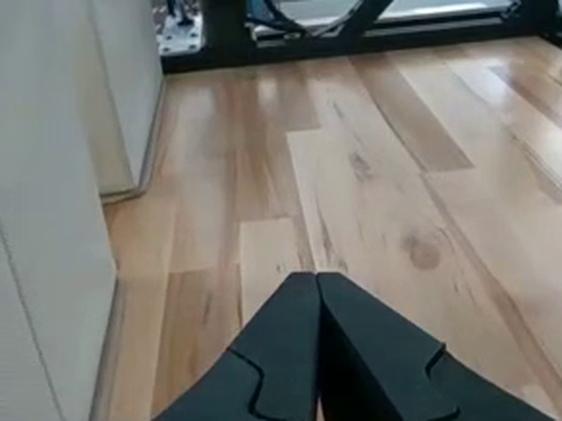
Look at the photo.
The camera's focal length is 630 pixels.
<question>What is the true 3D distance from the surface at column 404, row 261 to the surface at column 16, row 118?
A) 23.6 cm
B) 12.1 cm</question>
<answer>A</answer>
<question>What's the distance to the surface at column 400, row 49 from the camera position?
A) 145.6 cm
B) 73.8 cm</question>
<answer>B</answer>
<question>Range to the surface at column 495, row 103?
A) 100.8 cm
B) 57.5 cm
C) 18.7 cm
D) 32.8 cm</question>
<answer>B</answer>
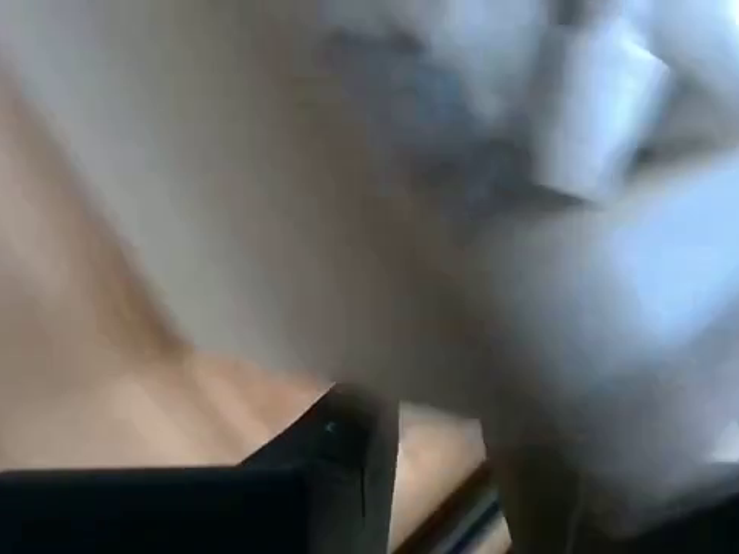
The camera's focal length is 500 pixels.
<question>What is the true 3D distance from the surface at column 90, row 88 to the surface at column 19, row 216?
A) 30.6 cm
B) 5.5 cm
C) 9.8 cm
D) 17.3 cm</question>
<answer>B</answer>
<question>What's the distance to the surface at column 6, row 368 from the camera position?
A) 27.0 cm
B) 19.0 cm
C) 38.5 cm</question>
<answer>B</answer>
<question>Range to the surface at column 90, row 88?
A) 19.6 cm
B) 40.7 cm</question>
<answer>A</answer>
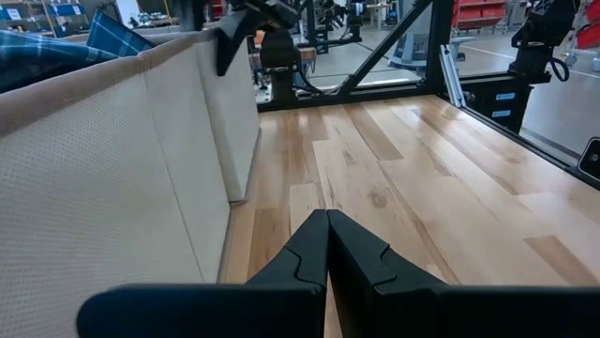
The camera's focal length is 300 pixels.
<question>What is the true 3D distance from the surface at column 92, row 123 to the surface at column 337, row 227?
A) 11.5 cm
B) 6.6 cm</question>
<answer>A</answer>
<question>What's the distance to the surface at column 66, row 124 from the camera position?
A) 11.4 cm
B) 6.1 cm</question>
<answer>A</answer>
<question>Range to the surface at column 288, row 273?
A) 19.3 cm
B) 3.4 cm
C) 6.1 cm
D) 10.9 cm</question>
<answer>C</answer>
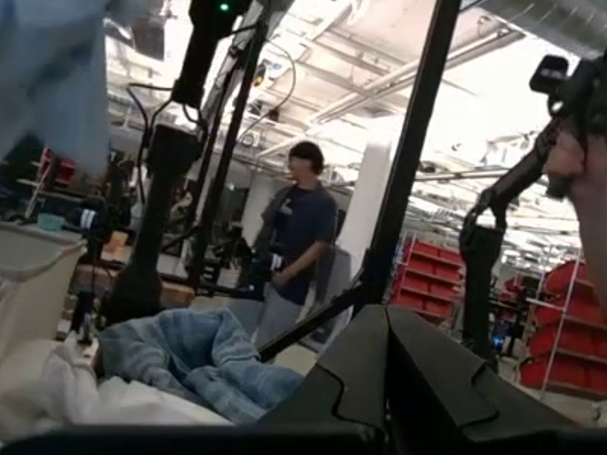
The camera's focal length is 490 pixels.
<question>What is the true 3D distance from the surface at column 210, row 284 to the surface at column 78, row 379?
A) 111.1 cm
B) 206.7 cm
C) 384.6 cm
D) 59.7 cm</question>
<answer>B</answer>
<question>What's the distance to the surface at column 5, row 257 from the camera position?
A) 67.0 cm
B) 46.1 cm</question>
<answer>A</answer>
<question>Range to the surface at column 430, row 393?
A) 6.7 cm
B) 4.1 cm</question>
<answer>A</answer>
